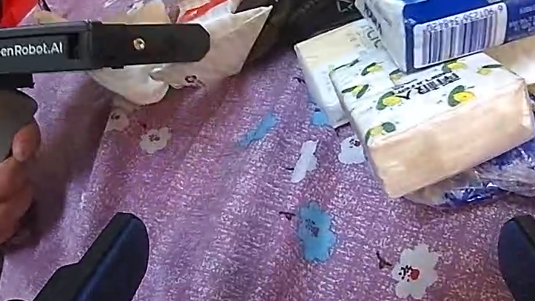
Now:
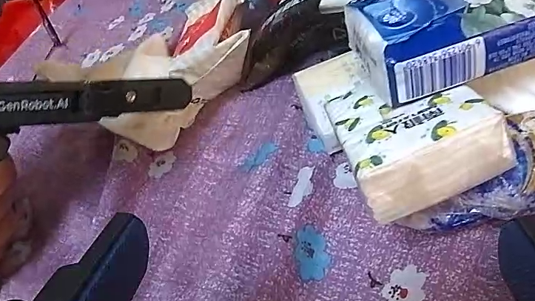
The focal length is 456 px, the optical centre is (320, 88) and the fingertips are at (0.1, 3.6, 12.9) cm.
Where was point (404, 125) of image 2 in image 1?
[417, 91]
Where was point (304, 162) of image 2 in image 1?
[307, 136]
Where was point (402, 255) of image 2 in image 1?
[413, 233]
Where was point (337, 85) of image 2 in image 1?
[341, 55]
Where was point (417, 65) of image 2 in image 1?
[437, 28]
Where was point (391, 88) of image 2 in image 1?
[408, 51]
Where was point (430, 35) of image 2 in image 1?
out of view
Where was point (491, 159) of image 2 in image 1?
[510, 128]
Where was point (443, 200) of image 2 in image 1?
[459, 172]
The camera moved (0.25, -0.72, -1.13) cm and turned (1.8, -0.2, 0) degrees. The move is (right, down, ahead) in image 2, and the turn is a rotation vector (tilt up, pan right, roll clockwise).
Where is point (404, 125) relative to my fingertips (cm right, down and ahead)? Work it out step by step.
Same point in image 1: (417, 91)
Lens distortion: small
Corrected for the turn = (417, 91) rotated by (-1.8, 0.2, 0) degrees = (419, 105)
Disparity in y = 105 - 125 = -20 px
Pixels from centre = 105 - 88 = 17 px
Depth = (focal length * move down - pixels from centre * move ahead) / disparity = (456 * (-0.72) - 17 * (-1.13)) / (-20) = (-328.32 - (-19.21)) / (-20) = -309.11 / (-20) = 15.5 cm
Right of the camera = (x - centre x) * depth / focal length = (404 - 320) * 15.5 / 456 = 2.9 cm
Down from the camera = (y - centre y) * depth / focal length = (125 - 88) * 15.5 / 456 = 1.3 cm
Offset = (right, down, depth) - fingertips = (2.9, 1.3, 15.5) - (0.1, 3.6, 12.9) = (2.8, -2.3, 2.6) cm
Between the fingers? no
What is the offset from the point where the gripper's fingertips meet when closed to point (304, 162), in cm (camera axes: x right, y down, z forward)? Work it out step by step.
Same point in image 1: (307, 136)
Lens distortion: too large to triangulate
Estimated depth ≈ 22.6 cm
Right of the camera = (x - centre x) * depth / focal length = (304 - 320) * 22.6 / 456 = -0.8 cm
Down from the camera = (y - centre y) * depth / focal length = (162 - 88) * 22.6 / 456 = 3.7 cm
Offset = (right, down, depth) - fingertips = (-0.8, 3.7, 22.6) - (0.1, 3.6, 12.9) = (-0.9, 0.1, 9.7) cm
Between the fingers? no
